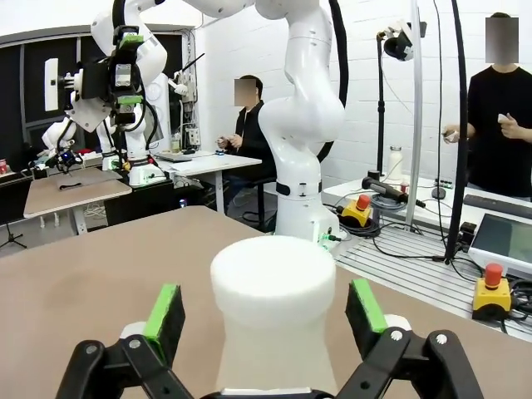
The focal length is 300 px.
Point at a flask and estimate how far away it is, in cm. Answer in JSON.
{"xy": [274, 283], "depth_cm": 10.7}
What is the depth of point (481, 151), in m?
1.23
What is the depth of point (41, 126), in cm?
342.4
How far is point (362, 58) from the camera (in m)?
2.53
